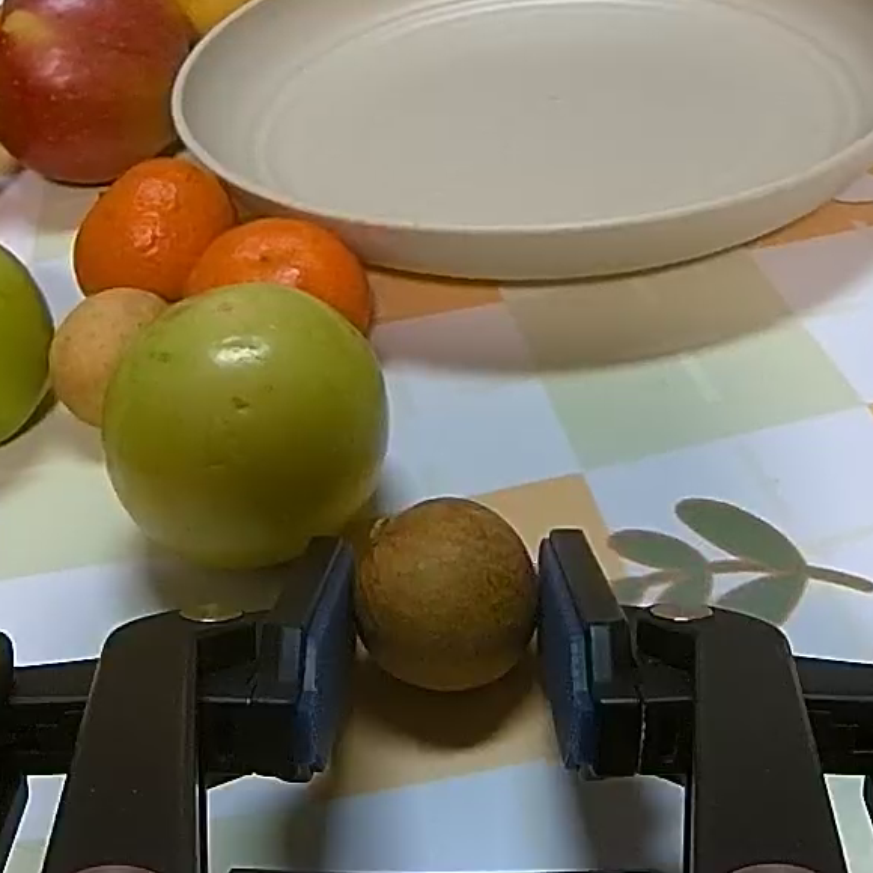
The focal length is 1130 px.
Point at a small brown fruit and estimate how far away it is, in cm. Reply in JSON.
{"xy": [447, 590], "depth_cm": 13.1}
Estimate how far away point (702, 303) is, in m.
0.232
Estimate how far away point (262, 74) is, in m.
0.320
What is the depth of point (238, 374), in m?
0.167
